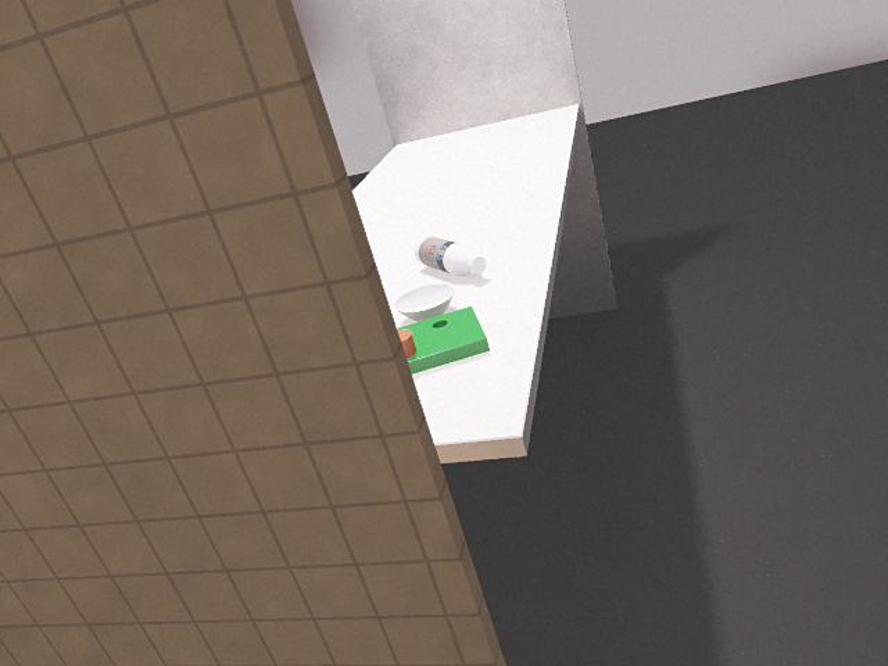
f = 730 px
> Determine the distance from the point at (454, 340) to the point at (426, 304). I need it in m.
0.186
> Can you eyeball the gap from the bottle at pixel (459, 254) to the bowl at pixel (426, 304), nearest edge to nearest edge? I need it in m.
0.065
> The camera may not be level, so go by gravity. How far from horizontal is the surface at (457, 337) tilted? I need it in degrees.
0
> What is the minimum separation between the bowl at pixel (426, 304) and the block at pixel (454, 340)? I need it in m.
0.012
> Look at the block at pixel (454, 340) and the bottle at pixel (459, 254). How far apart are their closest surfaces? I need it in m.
0.130
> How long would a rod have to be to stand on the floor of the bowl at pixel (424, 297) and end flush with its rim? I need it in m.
0.027
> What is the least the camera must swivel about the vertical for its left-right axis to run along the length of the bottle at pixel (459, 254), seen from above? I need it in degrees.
56
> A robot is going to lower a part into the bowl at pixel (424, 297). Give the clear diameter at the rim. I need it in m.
0.096
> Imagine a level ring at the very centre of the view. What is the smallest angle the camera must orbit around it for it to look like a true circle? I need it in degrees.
65
